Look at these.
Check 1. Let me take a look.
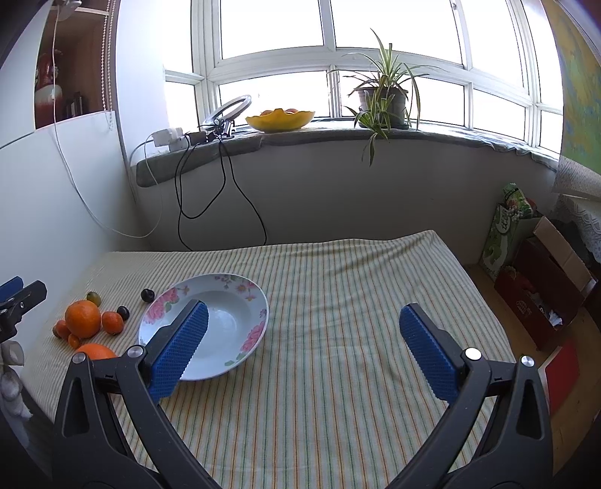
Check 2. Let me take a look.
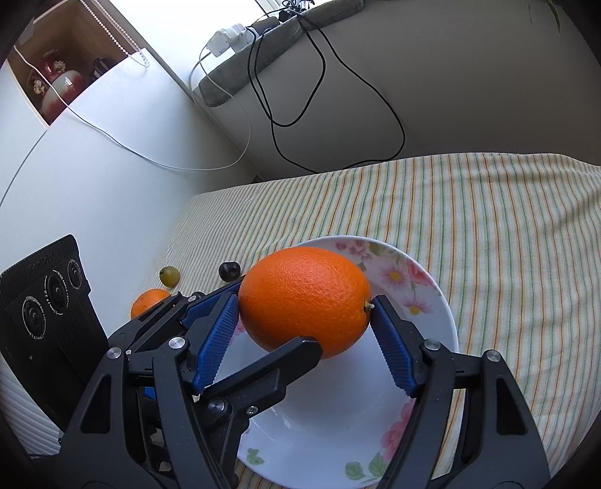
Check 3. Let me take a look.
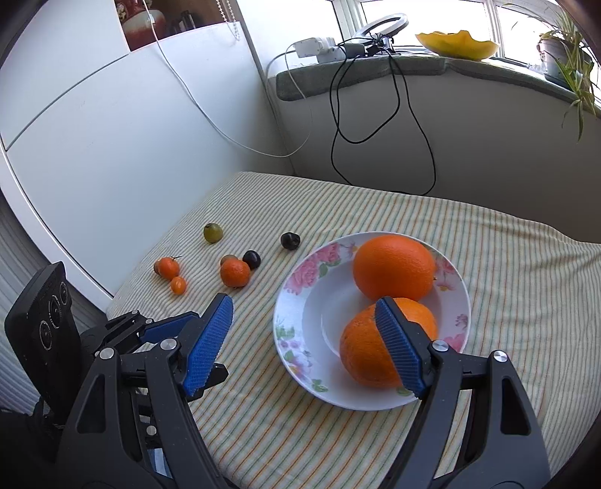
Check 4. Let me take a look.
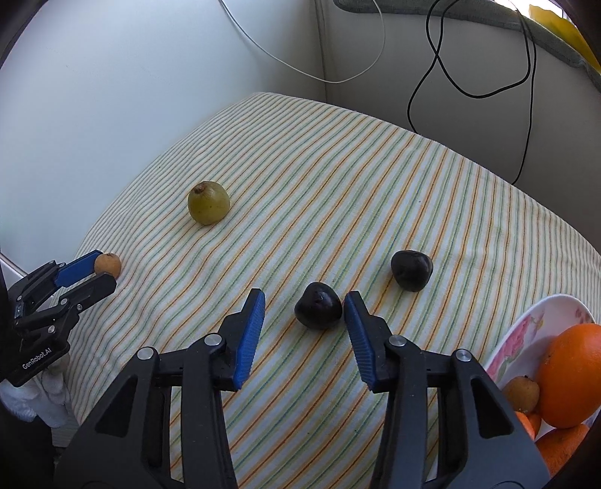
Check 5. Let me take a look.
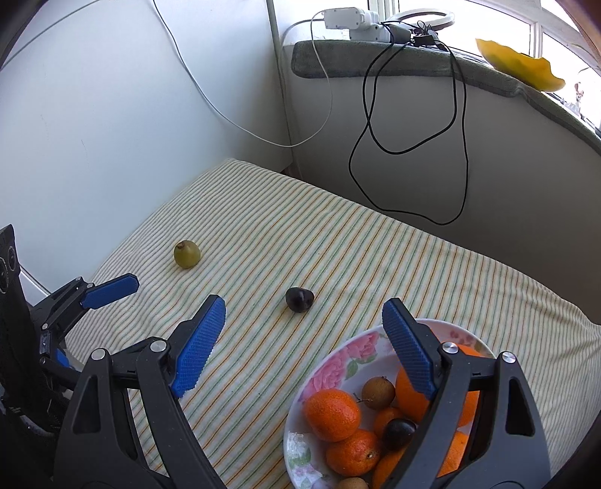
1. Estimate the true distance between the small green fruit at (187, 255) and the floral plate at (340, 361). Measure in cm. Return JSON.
{"result_cm": 20.4}
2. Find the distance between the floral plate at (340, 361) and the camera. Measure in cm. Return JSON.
{"result_cm": 15.0}
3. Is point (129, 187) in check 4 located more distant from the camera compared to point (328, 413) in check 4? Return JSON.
{"result": true}
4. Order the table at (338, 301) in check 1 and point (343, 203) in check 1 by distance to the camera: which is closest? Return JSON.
{"result": "table at (338, 301) in check 1"}
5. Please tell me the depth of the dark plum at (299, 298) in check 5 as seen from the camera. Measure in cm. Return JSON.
{"result_cm": 19.8}
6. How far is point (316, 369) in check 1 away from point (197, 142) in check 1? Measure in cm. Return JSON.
{"result_cm": 65.3}
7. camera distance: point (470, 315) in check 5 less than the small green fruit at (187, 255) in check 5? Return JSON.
{"result": true}
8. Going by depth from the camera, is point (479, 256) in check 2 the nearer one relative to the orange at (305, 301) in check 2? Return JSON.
{"result": false}
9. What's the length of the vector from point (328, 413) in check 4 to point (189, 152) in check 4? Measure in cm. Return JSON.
{"result_cm": 27.6}
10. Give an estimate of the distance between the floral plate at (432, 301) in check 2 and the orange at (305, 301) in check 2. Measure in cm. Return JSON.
{"result_cm": 7.6}
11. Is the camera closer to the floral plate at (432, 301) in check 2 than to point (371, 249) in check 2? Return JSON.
{"result": true}
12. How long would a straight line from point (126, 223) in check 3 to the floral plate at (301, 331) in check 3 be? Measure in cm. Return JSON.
{"result_cm": 40.9}
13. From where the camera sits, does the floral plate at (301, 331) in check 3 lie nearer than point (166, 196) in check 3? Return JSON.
{"result": true}
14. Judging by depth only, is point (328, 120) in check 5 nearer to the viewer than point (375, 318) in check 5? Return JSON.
{"result": false}
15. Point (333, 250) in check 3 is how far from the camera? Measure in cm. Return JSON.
{"result_cm": 25.1}
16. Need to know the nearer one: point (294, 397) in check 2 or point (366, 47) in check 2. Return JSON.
{"result": "point (294, 397) in check 2"}
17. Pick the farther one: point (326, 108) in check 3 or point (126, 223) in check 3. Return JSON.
{"result": "point (326, 108) in check 3"}
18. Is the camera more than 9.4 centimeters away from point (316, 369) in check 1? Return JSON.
{"result": true}
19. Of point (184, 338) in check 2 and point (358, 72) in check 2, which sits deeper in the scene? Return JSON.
{"result": "point (358, 72) in check 2"}
